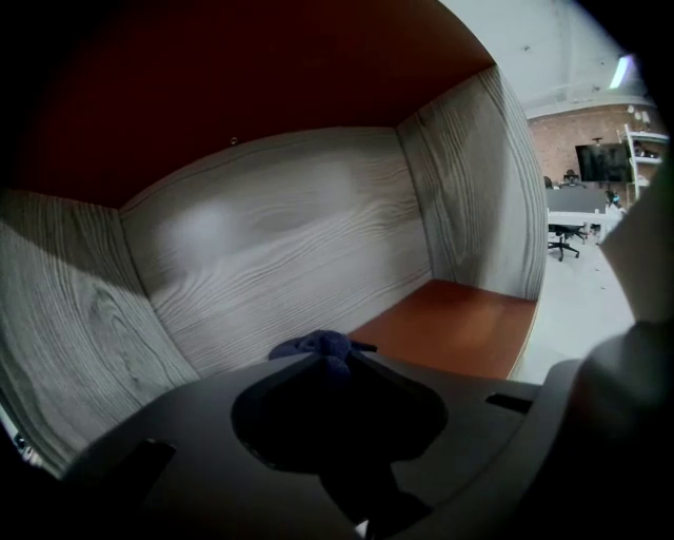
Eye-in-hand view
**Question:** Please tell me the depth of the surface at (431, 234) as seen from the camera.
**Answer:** About 18.4 centimetres

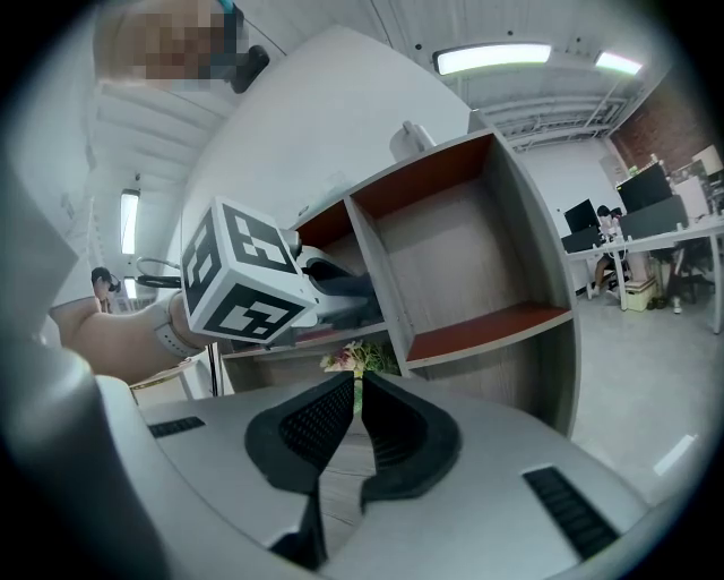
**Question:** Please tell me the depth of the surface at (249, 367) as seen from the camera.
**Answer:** About 55.0 centimetres

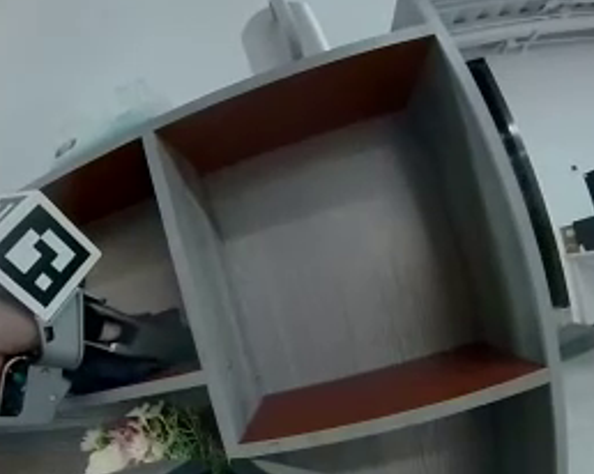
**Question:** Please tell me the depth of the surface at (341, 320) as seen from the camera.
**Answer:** About 37.4 centimetres

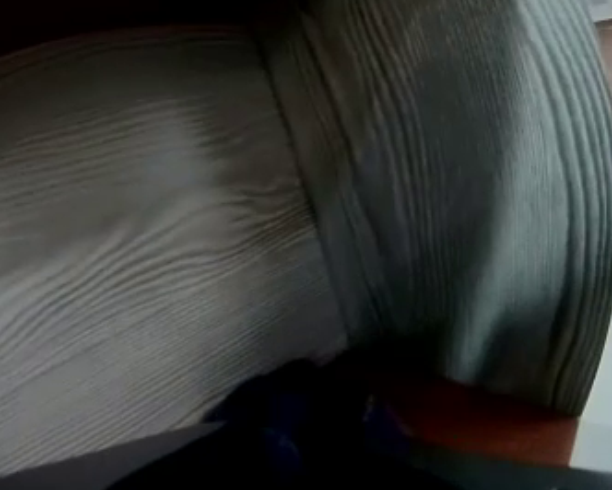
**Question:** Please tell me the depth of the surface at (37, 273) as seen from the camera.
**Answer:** About 7.5 centimetres

